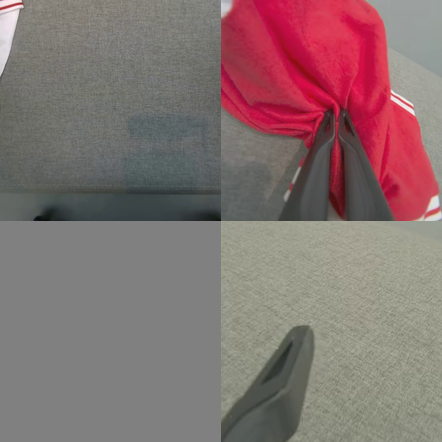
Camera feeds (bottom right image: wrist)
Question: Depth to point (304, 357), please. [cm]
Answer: 9.9 centimetres.

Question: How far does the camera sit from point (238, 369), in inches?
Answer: About 6.5 inches.

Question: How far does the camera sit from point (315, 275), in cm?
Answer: Around 22.7 centimetres.

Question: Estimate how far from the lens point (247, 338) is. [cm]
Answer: The depth is 17.9 centimetres.

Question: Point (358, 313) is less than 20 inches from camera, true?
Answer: yes

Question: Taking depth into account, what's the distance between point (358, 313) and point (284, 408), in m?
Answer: My estimate is 0.118 metres.

